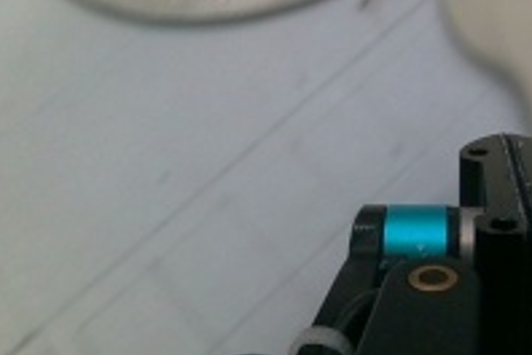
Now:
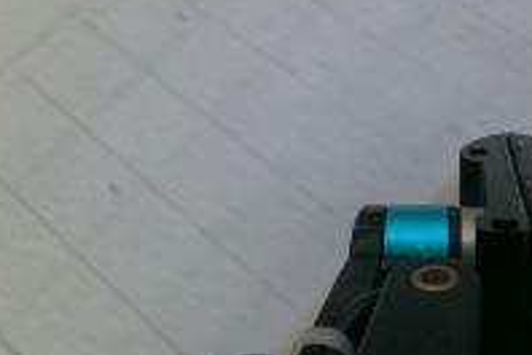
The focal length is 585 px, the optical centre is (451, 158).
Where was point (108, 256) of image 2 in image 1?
out of view
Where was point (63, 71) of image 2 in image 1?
[267, 202]
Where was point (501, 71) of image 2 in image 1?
out of view
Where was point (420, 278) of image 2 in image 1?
on the gripper
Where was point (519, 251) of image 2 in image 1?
on the gripper
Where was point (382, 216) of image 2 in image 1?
on the gripper
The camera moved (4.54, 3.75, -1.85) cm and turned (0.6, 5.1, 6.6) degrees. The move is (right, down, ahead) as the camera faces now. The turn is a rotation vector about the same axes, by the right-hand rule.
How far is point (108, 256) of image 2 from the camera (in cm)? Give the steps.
Same point in image 1: out of view, so can't triangulate
Depth by eye ≈ 12.1 cm
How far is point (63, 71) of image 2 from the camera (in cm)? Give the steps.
Same point in image 1: (267, 202)
Lens distortion: small
Without the rotation = (267, 202) rotated by (-0.6, -5.1, -6.6) degrees = (215, 234)
Parallax in y = 234 - 71 = 163 px
Pixels from centre = 234 - 158 = 76 px
Depth = (focal length × move down - pixels from centre × move ahead) / parallax = (585 × 3.75 - 76 × (-1.85)) / 163 = (2193.75 - (-140.6)) / 163 = 2334.35 / 163 = 14.3 cm
